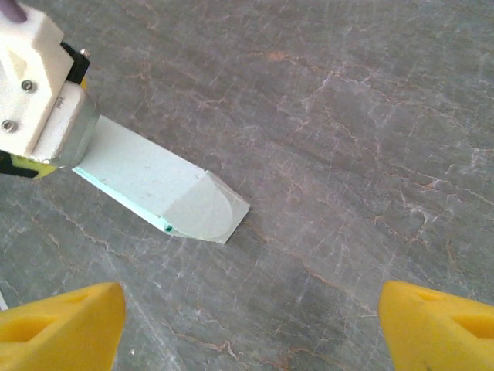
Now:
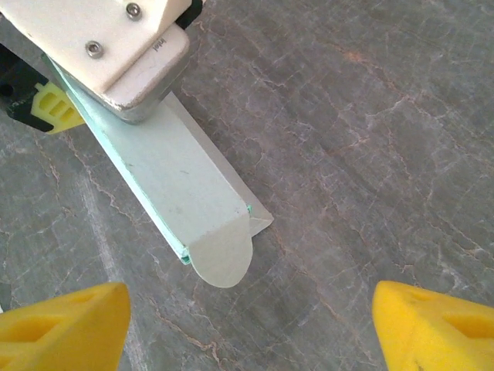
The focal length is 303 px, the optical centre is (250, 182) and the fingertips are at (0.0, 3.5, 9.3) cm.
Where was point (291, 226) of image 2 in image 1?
[264, 216]
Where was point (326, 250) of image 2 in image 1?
[301, 227]
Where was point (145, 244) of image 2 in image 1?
[145, 274]
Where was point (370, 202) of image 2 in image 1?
[327, 172]
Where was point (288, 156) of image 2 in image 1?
[244, 158]
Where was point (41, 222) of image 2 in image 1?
[53, 285]
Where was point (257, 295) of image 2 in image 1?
[253, 287]
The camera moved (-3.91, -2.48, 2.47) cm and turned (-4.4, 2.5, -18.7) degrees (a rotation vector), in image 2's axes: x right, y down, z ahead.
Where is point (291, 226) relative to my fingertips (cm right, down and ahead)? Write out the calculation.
In image 1: (264, 216)
Lens distortion: small
Without the rotation = (264, 216) rotated by (4.4, -2.5, 18.7) degrees = (243, 194)
Parallax in x = 243 - 291 = -48 px
Pixels from centre = 243 - 250 = -7 px
Depth = (focal length × move right - pixels from centre × move ahead) / parallax = (303 × (-3.91) - (-7) × 2.47) / (-48) = (-1184.73 - (-17.29)) / (-48) = -1167.44 / (-48) = 24.3 cm
Right of the camera = (x - centre x) × depth / focal length = (291 - 250) × 24.3 / 303 = 3.3 cm
Down from the camera = (y - centre y) × depth / focal length = (226 - 182) × 24.3 / 303 = 3.5 cm
Offset = (right, down, depth) - fingertips = (3.3, 3.5, 24.3) - (0.0, 3.5, 9.3) = (3.3, 0.0, 15.0) cm
Between the fingers? no
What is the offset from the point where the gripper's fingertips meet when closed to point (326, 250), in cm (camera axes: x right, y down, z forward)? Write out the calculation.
In image 1: (301, 227)
Lens distortion: small
Without the rotation = (301, 227) rotated by (4.4, -2.5, 18.7) degrees = (274, 215)
Parallax in x = 274 - 326 = -52 px
Pixels from centre = 274 - 250 = 24 px
Depth = (focal length × move right - pixels from centre × move ahead) / parallax = (303 × (-3.91) - 24 × 2.47) / (-52) = (-1184.73 - 59.28) / (-52) = -1244.01 / (-52) = 23.9 cm
Right of the camera = (x - centre x) × depth / focal length = (326 - 250) × 23.9 / 303 = 6.0 cm
Down from the camera = (y - centre y) × depth / focal length = (250 - 182) × 23.9 / 303 = 5.4 cm
Offset = (right, down, depth) - fingertips = (6.0, 5.4, 23.9) - (0.0, 3.5, 9.3) = (6.0, 1.9, 14.6) cm
Between the fingers? no
